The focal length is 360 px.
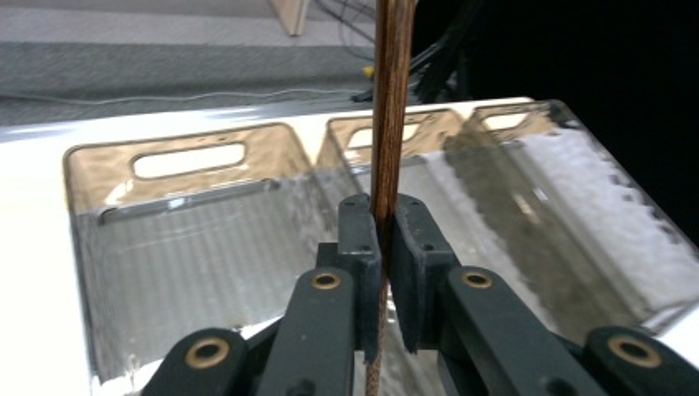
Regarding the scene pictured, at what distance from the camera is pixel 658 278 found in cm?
38.7

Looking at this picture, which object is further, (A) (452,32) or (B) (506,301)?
(A) (452,32)

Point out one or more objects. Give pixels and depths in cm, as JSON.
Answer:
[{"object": "chopstick", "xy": [388, 116], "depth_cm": 8.2}]

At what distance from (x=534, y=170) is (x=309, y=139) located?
334mm

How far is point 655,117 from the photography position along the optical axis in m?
1.02

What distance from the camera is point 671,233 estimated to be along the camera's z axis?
0.38 m

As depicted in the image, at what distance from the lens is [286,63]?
1.55 metres

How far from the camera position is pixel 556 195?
473 millimetres

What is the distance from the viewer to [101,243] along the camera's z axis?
267 mm

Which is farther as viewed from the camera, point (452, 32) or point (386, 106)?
point (452, 32)

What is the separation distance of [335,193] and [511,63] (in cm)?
131.6

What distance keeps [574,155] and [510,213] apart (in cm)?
16.9

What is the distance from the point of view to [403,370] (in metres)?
0.22

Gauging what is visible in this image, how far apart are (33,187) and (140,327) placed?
147mm

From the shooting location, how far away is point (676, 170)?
1.00m

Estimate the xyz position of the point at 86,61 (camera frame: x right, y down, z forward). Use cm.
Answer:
(-89.8, -46.6, 121.6)

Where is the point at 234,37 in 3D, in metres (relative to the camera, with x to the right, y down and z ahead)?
(-0.467, -0.663, 1.471)

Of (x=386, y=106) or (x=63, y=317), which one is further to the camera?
(x=63, y=317)
